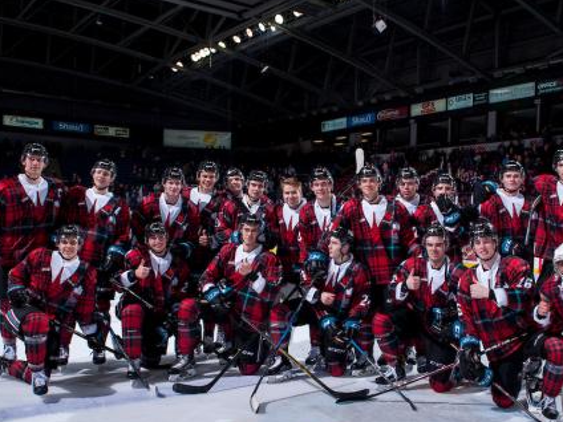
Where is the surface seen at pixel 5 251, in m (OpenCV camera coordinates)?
(-1.85, 0.28, 4.26)

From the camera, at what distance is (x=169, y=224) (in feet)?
16.2

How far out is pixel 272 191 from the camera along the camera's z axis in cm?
2623

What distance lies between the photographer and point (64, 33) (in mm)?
24620

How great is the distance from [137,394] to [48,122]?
27.3 meters

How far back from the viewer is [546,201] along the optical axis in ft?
14.0

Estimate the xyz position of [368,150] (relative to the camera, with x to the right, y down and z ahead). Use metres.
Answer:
(3.79, -2.62, 26.47)

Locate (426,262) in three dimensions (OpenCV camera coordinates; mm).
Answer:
(967, 340, 4001)

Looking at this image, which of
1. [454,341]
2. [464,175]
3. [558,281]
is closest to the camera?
[558,281]

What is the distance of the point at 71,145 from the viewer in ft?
98.1

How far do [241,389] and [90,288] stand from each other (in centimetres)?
123

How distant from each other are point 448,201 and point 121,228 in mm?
2463

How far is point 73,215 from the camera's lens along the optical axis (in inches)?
178

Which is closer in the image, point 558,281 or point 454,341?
point 558,281

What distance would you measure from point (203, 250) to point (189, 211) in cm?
34

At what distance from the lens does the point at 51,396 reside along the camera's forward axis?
365cm

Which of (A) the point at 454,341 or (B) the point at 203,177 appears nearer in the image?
(A) the point at 454,341

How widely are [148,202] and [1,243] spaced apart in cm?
112

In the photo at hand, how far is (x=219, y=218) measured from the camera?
5.03m

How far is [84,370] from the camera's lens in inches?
172

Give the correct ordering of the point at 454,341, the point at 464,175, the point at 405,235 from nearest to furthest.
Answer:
1. the point at 454,341
2. the point at 405,235
3. the point at 464,175

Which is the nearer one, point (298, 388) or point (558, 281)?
point (558, 281)

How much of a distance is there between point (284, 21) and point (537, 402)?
64.7ft
